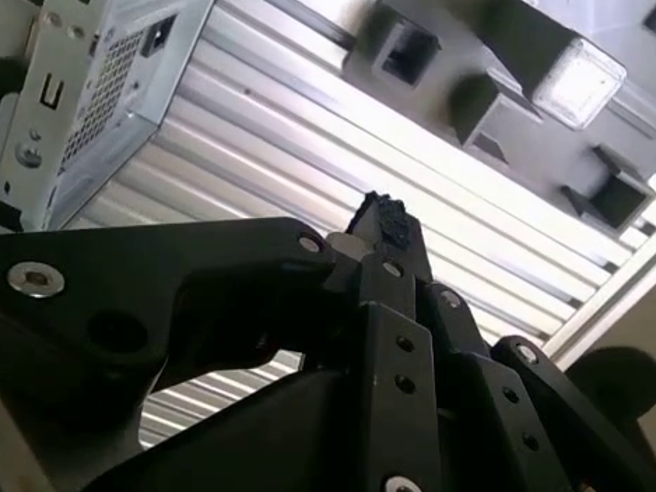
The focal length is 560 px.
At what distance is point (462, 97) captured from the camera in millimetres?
343

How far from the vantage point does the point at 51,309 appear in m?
0.070

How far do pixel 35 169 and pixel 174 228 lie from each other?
0.133m

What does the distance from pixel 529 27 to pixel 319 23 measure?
0.416 ft

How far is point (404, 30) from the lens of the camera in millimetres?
313

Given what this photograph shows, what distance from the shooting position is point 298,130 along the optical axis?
0.367m

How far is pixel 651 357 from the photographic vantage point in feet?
4.971

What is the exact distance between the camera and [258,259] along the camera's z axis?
0.098 meters

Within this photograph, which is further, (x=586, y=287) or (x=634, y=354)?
(x=634, y=354)

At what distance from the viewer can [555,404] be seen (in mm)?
100

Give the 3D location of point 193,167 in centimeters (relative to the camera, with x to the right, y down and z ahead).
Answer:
(-9.1, -5.4, 38.5)

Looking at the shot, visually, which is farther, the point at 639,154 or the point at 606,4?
the point at 639,154

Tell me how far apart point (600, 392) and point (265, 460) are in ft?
5.596

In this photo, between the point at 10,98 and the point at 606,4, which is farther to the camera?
the point at 606,4

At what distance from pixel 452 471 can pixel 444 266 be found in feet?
1.139

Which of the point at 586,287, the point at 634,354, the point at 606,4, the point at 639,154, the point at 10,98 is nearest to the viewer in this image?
the point at 10,98

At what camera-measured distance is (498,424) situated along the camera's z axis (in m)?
0.080

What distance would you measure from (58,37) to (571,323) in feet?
1.341

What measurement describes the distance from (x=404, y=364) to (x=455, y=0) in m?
0.286

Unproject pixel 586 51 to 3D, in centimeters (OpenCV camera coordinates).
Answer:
(9.4, -7.1, 19.4)

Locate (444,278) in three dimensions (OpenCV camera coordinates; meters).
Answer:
(0.090, 0.025, 0.423)

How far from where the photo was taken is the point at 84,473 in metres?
0.066

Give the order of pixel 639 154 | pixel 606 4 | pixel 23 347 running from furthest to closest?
1. pixel 639 154
2. pixel 606 4
3. pixel 23 347
